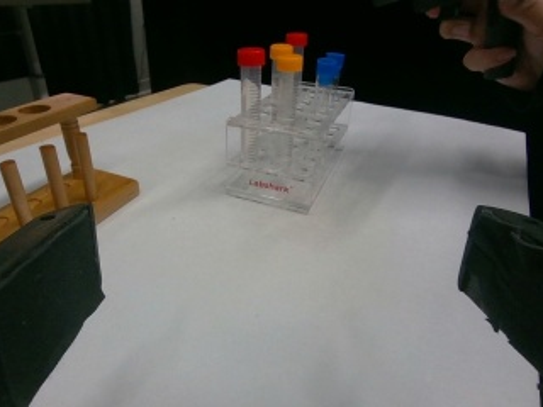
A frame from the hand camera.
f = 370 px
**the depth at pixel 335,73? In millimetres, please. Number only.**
317

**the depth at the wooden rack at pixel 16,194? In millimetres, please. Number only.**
222

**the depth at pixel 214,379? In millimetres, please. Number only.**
184

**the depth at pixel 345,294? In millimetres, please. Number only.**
243

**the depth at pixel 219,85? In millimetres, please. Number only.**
680

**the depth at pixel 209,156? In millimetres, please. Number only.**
412

